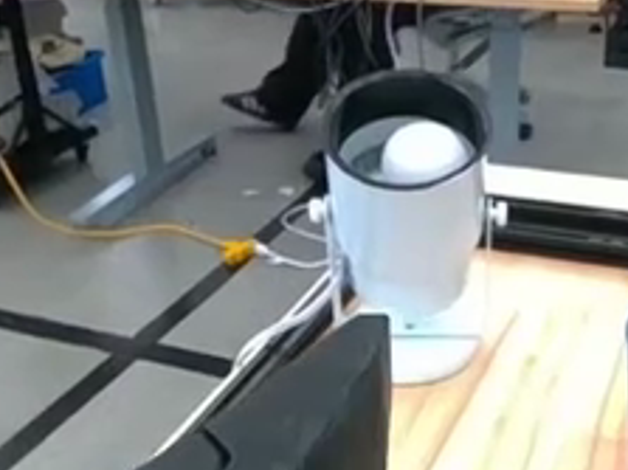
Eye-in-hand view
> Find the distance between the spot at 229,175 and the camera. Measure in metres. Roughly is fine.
I'd say 3.11 metres.
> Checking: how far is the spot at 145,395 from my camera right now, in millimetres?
About 2074 millimetres.
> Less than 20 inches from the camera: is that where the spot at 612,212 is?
No.
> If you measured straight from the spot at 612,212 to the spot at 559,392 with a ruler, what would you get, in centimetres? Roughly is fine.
Somewhere around 26 centimetres.
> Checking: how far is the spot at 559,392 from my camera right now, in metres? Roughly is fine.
It's roughly 0.61 metres from the lens.
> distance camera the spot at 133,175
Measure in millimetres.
Depth: 3083 millimetres.
